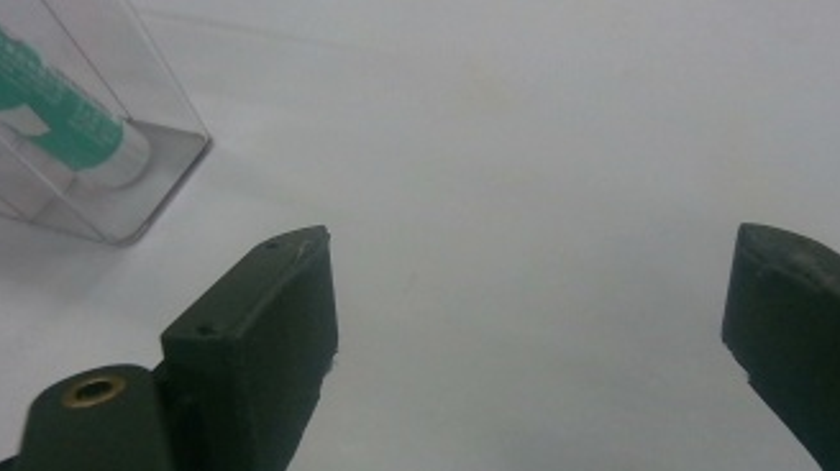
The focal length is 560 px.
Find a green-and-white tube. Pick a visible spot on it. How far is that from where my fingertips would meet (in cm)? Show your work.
Where the fingertips would meet: at (535, 295), depth ~ 11.2 cm
Green-and-white tube: at (21, 90), depth ~ 15.7 cm
Ahead = object depth - fingertip depth = 15.7 - 11.2 = 4.5 cm
Right of the fingertips ~ -14.2 cm
Down from the fingertips ~ -5.6 cm
Distance = sqrt(ahead**2 + right**2 + down**2) = sqrt(4.5**2 + (-14.2)**2 + (-5.6)**2) = 15.9 cm
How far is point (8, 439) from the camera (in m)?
0.161
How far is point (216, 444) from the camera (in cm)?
7.0
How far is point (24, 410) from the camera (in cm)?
16.6
